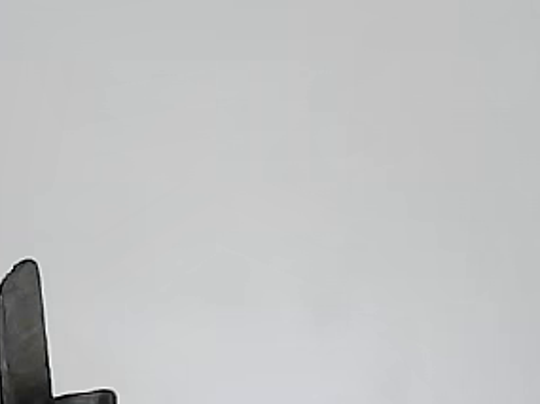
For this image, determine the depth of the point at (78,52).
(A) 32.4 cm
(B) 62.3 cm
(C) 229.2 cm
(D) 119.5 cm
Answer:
A
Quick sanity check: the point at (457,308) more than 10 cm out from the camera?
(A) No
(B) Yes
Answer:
B
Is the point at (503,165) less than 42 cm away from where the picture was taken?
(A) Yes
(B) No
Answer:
A
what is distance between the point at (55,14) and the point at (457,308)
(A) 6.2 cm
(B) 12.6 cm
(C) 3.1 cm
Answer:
B
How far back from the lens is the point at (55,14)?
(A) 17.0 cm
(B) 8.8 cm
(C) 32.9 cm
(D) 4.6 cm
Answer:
C
